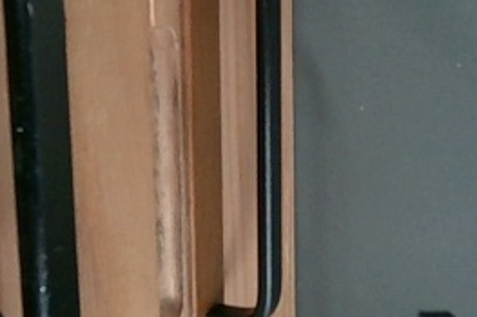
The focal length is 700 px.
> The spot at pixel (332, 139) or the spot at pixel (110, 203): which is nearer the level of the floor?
spot at pixel (332, 139)
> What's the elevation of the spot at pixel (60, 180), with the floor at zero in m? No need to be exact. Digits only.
0.28
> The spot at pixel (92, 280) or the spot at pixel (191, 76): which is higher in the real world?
spot at pixel (92, 280)
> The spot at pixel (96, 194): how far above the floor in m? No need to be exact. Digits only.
0.22
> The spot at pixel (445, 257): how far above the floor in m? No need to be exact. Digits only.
0.00
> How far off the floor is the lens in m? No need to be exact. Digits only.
0.40
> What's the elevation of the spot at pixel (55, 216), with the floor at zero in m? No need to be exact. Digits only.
0.28
